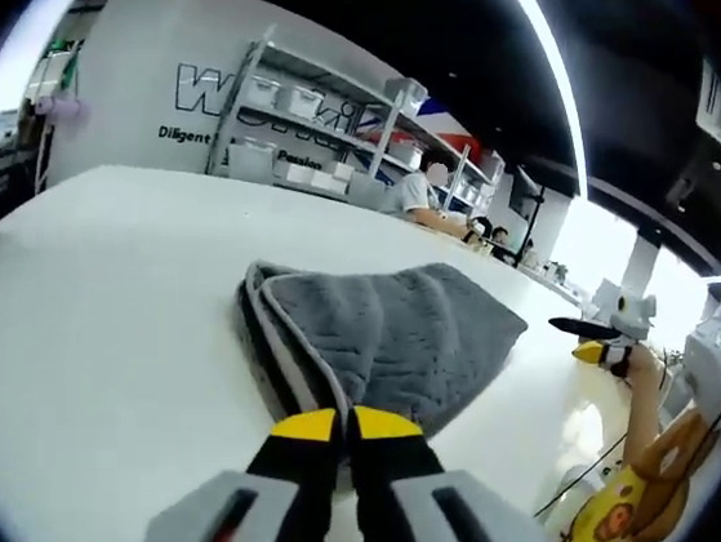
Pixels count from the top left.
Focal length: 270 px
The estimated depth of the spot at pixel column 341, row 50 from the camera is 92.0 inches.
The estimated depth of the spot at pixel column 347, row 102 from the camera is 107.3 inches.
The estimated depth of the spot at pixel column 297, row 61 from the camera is 73.6 inches.
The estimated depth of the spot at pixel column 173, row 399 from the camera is 4.5 inches.
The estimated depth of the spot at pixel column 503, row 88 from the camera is 106.1 inches.
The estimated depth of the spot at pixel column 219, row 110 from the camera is 77.8 inches.
